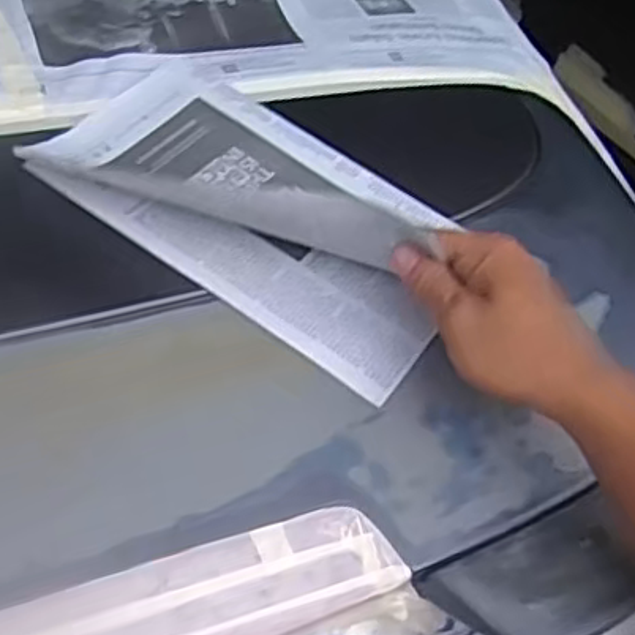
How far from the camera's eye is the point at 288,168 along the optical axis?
0.62m

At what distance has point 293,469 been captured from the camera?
0.49m

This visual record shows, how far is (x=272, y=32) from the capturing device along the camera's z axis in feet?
2.43

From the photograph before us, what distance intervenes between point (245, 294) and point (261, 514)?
14.1cm

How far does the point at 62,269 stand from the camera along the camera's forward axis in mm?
553

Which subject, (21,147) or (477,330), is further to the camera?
(21,147)

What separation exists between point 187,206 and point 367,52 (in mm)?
270

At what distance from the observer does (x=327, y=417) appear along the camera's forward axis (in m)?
0.52

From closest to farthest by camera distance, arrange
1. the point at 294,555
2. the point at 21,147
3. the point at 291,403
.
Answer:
1. the point at 294,555
2. the point at 291,403
3. the point at 21,147

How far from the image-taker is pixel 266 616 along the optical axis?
45.2 cm

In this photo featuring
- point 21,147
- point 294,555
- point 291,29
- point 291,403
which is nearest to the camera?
point 294,555

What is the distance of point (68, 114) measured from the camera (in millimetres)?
615

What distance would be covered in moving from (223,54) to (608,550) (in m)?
0.45

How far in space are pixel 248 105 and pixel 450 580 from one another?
361mm

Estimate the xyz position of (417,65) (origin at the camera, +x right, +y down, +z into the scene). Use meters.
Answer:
(0.088, -0.220, 0.756)

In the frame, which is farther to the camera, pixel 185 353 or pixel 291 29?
pixel 291 29

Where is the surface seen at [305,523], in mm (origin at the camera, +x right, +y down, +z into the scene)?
(-7, 107, 474)

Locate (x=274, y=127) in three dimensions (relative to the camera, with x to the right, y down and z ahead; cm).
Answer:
(-3.2, -14.2, 64.3)

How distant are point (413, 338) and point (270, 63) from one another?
0.932ft

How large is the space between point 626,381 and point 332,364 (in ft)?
0.55

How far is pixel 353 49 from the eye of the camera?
0.75 m

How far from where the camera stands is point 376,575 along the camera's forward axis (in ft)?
1.53

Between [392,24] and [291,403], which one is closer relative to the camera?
[291,403]
